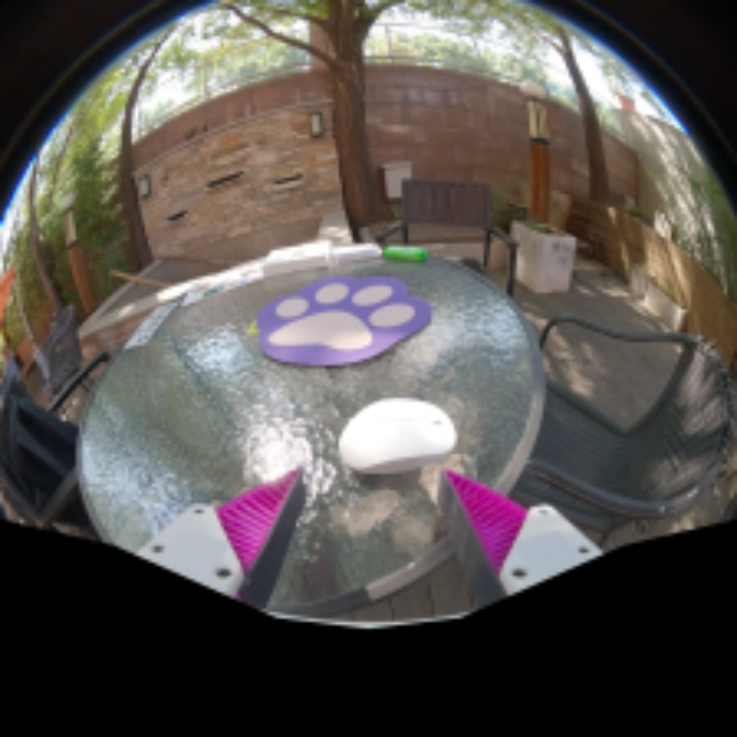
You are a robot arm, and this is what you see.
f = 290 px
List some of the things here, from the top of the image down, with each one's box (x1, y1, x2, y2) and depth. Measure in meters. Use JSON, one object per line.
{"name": "wooden post", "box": [530, 141, 549, 224], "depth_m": 1.749}
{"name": "white box", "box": [382, 161, 411, 201], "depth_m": 2.709}
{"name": "dark metal patio chair", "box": [375, 178, 517, 296], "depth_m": 1.348}
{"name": "white box", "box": [510, 220, 576, 293], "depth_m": 1.841}
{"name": "white box", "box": [263, 240, 332, 276], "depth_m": 0.605}
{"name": "green marker", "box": [382, 247, 428, 263], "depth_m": 0.591}
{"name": "purple paw mouse pad", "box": [257, 276, 431, 365], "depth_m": 0.416}
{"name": "white computer mouse", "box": [339, 398, 457, 474], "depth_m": 0.227}

